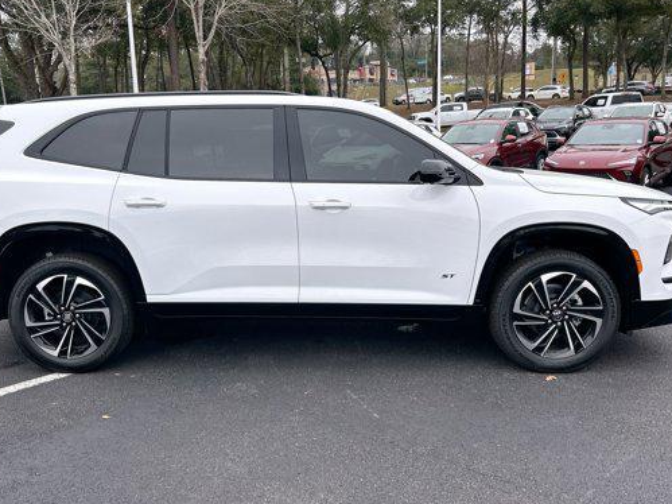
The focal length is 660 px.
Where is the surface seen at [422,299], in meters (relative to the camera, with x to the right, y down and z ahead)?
(0.56, 0.31, 4.36)

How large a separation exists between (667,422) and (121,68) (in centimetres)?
4984

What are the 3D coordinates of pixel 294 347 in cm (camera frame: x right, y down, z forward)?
(-32, 72, 503)

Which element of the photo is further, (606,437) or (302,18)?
(302,18)

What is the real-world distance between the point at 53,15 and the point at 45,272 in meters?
20.4

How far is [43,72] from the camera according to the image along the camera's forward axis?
28267 millimetres

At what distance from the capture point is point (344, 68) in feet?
132

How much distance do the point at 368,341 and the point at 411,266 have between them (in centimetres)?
104

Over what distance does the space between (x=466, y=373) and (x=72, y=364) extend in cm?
268

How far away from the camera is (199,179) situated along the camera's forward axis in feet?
14.1

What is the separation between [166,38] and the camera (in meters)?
35.8

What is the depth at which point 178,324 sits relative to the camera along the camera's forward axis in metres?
5.62

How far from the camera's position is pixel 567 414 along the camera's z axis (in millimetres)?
3906

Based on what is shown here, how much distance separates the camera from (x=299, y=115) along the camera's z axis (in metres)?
4.42

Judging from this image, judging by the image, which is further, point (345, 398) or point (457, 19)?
point (457, 19)

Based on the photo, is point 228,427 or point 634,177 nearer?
point 228,427

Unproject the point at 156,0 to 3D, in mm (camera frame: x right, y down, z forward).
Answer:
(-7967, -11166, 28952)

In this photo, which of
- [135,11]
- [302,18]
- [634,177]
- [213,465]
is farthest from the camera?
[302,18]

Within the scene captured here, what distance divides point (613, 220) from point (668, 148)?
399 inches

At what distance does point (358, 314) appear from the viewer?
441 cm

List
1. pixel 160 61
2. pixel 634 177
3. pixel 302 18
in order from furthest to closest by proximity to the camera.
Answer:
pixel 160 61
pixel 302 18
pixel 634 177

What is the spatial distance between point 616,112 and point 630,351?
16.9 m

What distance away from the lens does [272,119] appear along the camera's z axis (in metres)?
4.41
